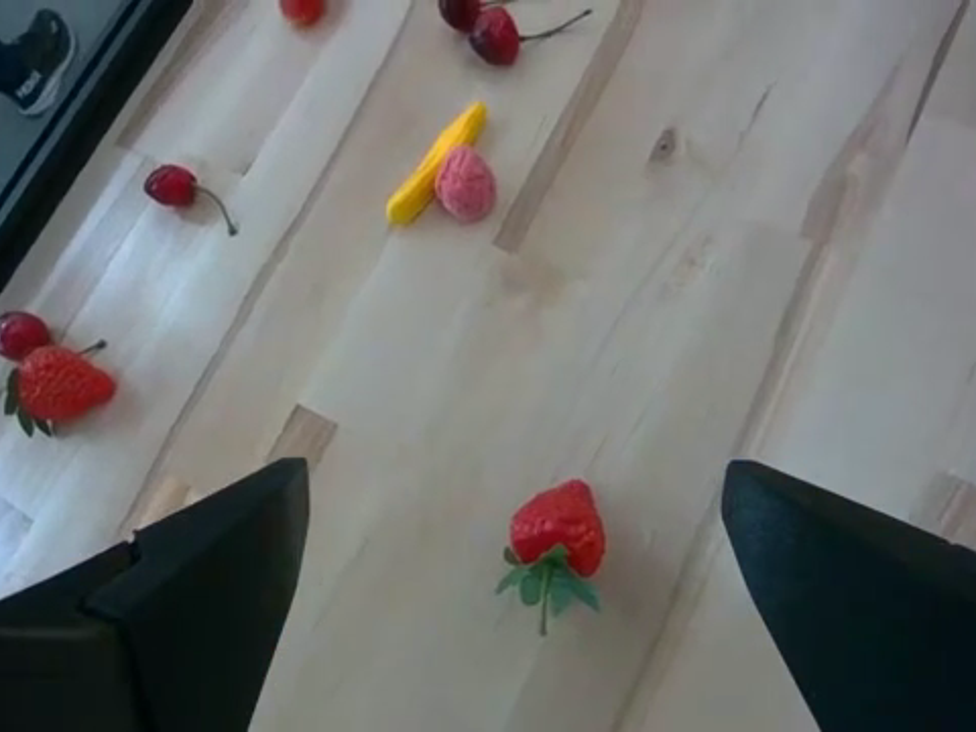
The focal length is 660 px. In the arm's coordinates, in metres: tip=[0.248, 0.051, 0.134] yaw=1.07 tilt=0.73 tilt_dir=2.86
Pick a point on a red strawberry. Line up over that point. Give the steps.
Red strawberry: pixel (556, 537)
Going straight down, the gripper lands at: (559, 553)
Error right in the image ≈ -0.001 m
Error up in the image ≈ 0.004 m
Image right, in the arm's axes = (cos(yaw), sin(yaw)) = (cos(1.07), sin(1.07)) = (0.480, 0.877)
Image up, in the arm's axes = (-sin(yaw), cos(yaw)) = (-0.877, 0.480)
Move = error right · image right + error up · image up = -0.001 · (0.480, 0.877) + 0.004 · (-0.877, 0.480) = (-0.004, 0.001) m
Goal = tip + move = (0.248, 0.051) + (-0.004, 0.001) = (0.244, 0.052) m
Length of the move = √((-0.004)² + 0.001²) = 0.004 m
Lined up before moving (within 0.02 m)? 0.004 < 0.02, so yes
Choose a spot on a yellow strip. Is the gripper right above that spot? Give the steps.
Yellow strip: pixel (436, 159)
Going straight down, the gripper lands at: (559, 553)
Error right in the image ≈ -0.044 m
Error up in the image ≈ 0.166 m
Image right, in the arm's axes = (cos(yaw), sin(yaw)) = (cos(1.07), sin(1.07)) = (0.480, 0.877)
Image up, in the arm's axes = (-sin(yaw), cos(yaw)) = (-0.877, 0.480)
Move = error right · image right + error up · image up = -0.044 · (0.480, 0.877) + 0.166 · (-0.877, 0.480) = (-0.167, 0.041) m
Goal = tip + move = (0.248, 0.051) + (-0.167, 0.041) = (0.081, 0.092) m
Length of the move = √((-0.167)² + 0.041²) = 0.172 m
Lined up (within 0.02 m)? 0.172 ≥ 0.02, so no
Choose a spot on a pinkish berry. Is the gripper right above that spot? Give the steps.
Pinkish berry: pixel (468, 186)
Going straight down, the gripper lands at: (559, 553)
Error right in the image ≈ -0.029 m
Error up in the image ≈ 0.147 m
Image right, in the arm's axes = (cos(yaw), sin(yaw)) = (cos(1.07), sin(1.07)) = (0.480, 0.877)
Image up, in the arm's axes = (-sin(yaw), cos(yaw)) = (-0.877, 0.480)
Move = error right · image right + error up · image up = -0.029 · (0.480, 0.877) + 0.147 · (-0.877, 0.480) = (-0.143, 0.045) m
Goal = tip + move = (0.248, 0.051) + (-0.143, 0.045) = (0.105, 0.096) m
Length of the move = √((-0.143)² + 0.045²) = 0.150 m
Lined up (within 0.02 m)? 0.150 ≥ 0.02, so no
